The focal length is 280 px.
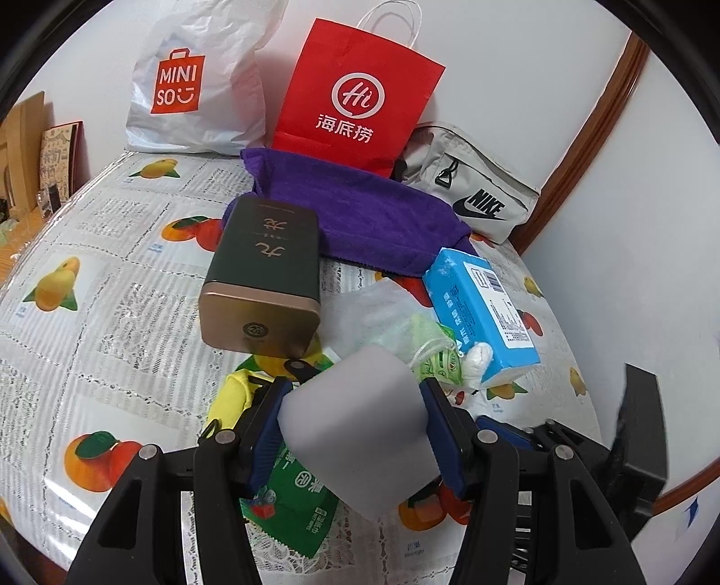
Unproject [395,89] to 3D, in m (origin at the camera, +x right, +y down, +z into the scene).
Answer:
(0.065, -0.364, 0.339)

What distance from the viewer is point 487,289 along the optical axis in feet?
0.941

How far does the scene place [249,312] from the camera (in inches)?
6.47

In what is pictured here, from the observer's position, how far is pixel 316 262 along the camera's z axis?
0.200 meters

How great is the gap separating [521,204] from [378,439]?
646mm

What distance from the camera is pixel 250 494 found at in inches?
2.36

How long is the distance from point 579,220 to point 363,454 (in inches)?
32.67

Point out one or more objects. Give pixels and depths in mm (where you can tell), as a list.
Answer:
- grey waist bag (473, 189): 476 mm
- purple towel (360, 212): 394 mm
- white shopping bag (198, 86)
- green packet (299, 504)
- blue tissue pack (482, 311): 258 mm
- pale grey sponge block (360, 428): 85 mm

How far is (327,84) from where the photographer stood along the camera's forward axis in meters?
0.329

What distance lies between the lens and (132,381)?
0.468 ft

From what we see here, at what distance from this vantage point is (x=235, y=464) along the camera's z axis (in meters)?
0.066

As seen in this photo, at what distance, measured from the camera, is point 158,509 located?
0.135 ft

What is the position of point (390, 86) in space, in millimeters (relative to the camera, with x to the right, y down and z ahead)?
(57, -367, 336)

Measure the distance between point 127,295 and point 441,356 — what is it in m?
0.274

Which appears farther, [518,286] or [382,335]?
[518,286]

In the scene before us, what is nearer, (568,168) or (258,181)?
(258,181)
